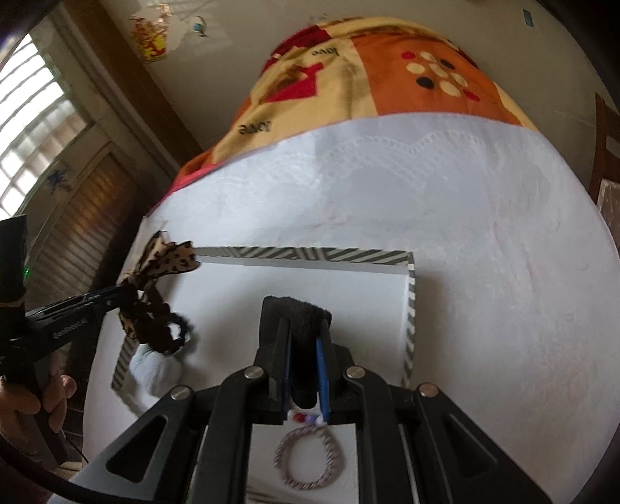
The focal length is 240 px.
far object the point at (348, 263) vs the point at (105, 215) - The point at (105, 215).
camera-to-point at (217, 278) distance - 0.289 meters.
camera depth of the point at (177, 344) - 0.243 meters.
